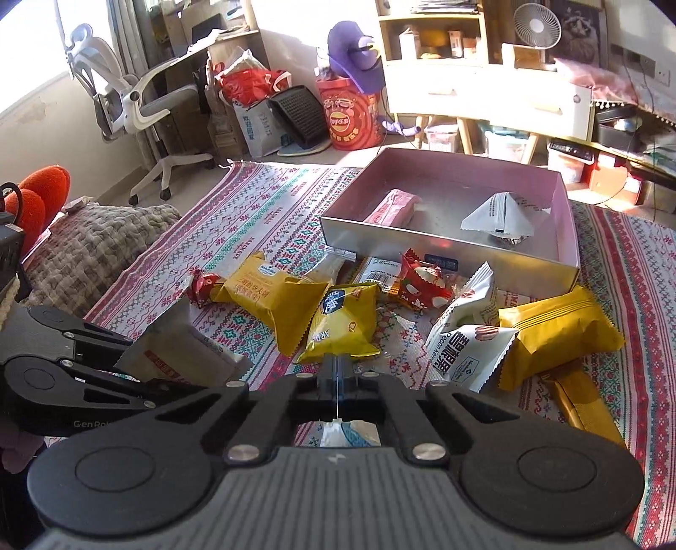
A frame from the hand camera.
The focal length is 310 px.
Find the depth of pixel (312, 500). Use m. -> 0.044 m
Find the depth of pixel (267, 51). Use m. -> 1.350 m
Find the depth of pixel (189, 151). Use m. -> 1.634 m
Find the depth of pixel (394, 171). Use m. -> 0.428 m
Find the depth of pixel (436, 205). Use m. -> 0.364 m
